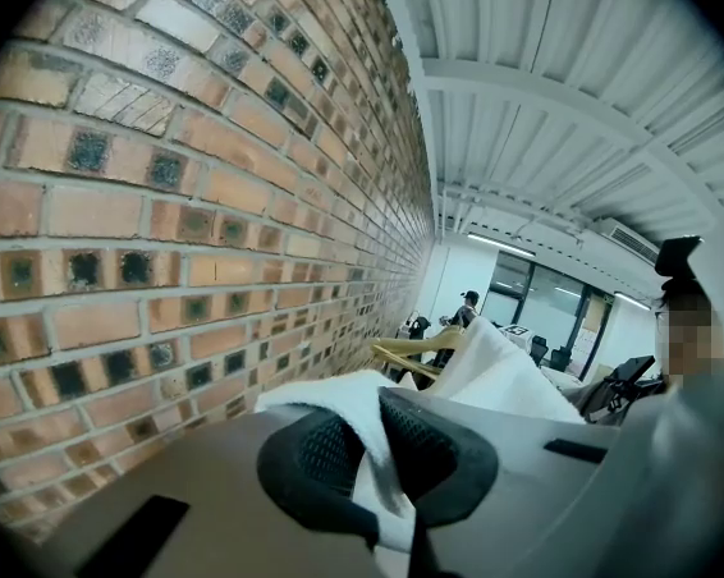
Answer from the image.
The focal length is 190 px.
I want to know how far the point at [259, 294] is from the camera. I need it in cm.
34.9
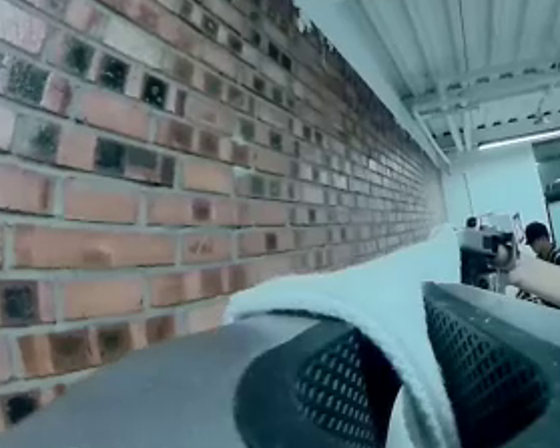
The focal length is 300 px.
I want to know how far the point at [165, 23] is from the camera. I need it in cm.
48.8
